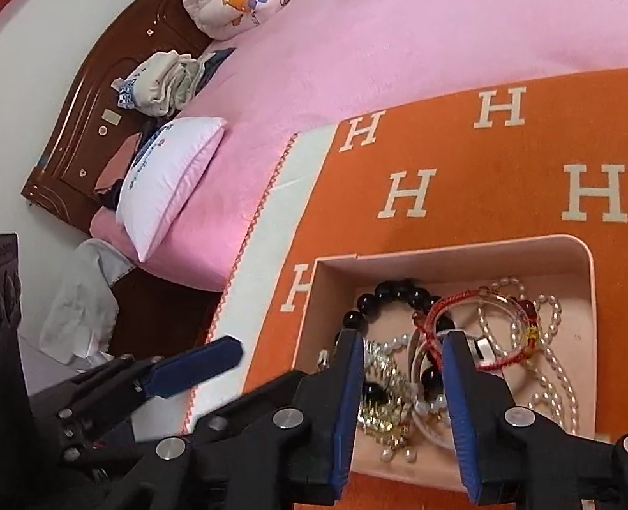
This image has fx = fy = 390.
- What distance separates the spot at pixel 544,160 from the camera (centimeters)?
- 24.0 cm
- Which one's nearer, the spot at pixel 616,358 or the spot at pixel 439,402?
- The spot at pixel 616,358
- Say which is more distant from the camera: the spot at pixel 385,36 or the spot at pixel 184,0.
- The spot at pixel 184,0
